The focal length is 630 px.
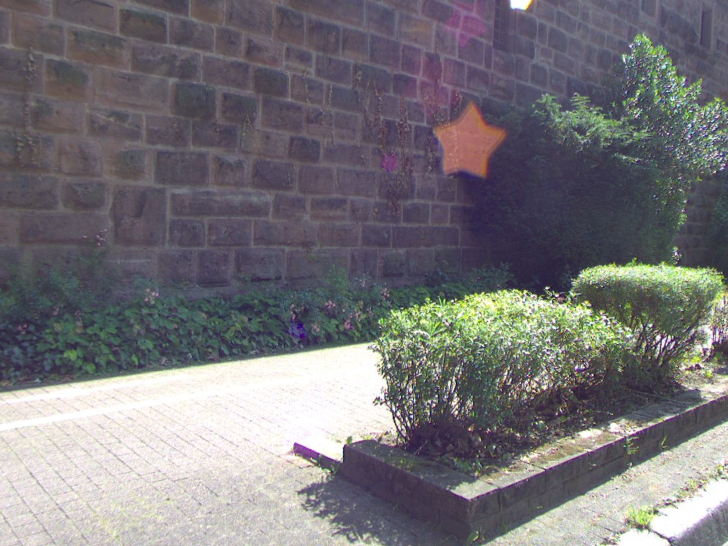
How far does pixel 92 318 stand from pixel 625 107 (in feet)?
35.9

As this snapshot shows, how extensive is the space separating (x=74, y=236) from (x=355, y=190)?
416cm

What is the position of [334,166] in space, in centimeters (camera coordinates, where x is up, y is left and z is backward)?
(150, 44, -920)

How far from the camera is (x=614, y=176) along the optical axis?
11.7 m

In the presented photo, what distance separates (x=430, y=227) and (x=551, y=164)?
2.33 meters

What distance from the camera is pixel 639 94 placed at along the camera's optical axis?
11.2 m

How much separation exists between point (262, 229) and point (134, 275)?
2.30 m

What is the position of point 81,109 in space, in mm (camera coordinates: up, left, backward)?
(1713, 3078, -6685)

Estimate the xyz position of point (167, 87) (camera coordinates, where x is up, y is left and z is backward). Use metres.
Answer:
(2.12, 2.34, -7.35)

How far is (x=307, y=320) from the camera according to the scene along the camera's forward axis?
7.25m

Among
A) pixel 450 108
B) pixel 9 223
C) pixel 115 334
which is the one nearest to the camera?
pixel 115 334

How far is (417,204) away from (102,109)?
5282mm

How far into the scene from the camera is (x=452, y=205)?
1112 centimetres

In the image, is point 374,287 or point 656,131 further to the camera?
point 656,131

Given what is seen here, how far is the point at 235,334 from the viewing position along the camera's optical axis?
262 inches

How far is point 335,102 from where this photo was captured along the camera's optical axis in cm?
915

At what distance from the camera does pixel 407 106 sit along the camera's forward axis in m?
10.2

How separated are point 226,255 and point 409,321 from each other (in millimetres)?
2515

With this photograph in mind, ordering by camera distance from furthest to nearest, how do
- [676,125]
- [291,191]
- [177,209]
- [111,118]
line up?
[676,125] > [291,191] > [177,209] > [111,118]

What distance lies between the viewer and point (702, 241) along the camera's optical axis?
1900 cm

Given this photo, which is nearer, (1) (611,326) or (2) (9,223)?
(1) (611,326)

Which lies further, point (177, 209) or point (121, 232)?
point (177, 209)

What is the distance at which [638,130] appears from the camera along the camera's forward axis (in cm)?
1092
